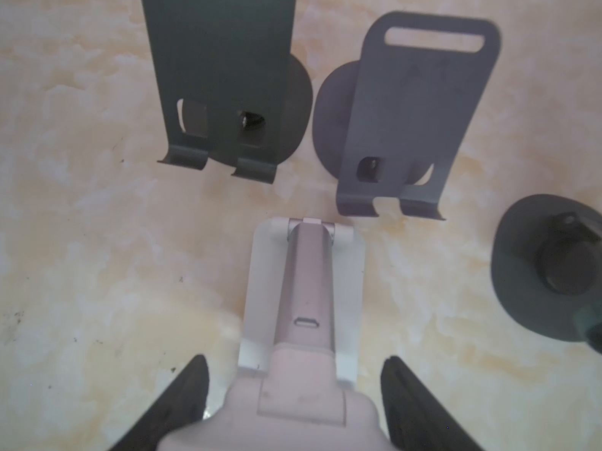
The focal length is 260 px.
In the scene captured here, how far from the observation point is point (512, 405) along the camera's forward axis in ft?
0.501

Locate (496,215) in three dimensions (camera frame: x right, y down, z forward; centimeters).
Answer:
(12.4, -0.6, 16.5)

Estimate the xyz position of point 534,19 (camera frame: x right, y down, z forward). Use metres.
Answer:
(0.163, -0.134, 0.182)

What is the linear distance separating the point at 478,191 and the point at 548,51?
4.27 inches

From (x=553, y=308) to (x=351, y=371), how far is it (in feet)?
0.427

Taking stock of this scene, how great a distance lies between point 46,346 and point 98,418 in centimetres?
5.0

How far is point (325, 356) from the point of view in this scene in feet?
0.266

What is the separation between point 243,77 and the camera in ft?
0.359

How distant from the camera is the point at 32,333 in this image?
5.73 inches

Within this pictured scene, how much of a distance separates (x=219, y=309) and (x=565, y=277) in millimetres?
210

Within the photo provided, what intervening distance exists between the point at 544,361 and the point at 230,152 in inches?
8.47

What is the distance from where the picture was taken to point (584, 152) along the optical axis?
0.566 ft

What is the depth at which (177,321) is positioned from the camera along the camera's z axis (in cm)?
15.0

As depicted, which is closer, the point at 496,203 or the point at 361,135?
the point at 361,135

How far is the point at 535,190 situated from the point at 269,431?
202mm

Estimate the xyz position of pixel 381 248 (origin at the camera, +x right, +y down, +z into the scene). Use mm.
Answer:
(50, 13, 160)

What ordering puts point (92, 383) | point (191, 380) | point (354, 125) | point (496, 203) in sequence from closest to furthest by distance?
point (191, 380) < point (354, 125) < point (92, 383) < point (496, 203)

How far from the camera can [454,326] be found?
0.157 m

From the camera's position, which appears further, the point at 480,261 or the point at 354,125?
the point at 480,261

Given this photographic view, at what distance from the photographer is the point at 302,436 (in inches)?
2.46

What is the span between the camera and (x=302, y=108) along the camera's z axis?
0.547 ft

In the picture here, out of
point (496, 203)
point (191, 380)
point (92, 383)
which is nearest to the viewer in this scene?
point (191, 380)

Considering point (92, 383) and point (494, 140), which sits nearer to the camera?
point (92, 383)
